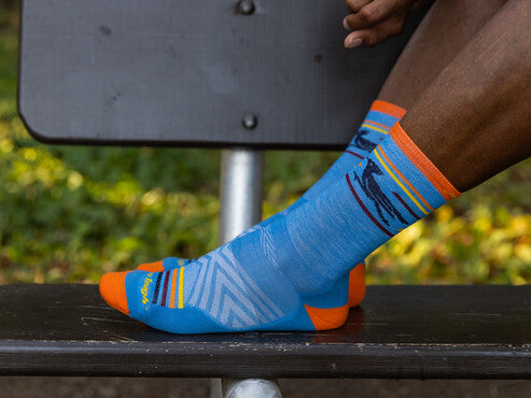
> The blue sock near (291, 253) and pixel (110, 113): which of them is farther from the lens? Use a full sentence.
Of the blue sock near (291, 253) and pixel (110, 113), the one with the larger depth is pixel (110, 113).
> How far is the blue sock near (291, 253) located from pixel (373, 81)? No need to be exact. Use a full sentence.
The actual distance between the blue sock near (291, 253) and pixel (373, 81) is close to 0.4 m.
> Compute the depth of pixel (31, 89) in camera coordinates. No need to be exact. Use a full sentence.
Seen from the camera, pixel (31, 89) lies at a depth of 1.5 m.
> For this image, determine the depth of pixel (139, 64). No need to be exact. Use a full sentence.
The distance between the lens and pixel (139, 64) is 1.5 m.
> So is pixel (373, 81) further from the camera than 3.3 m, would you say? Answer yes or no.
no
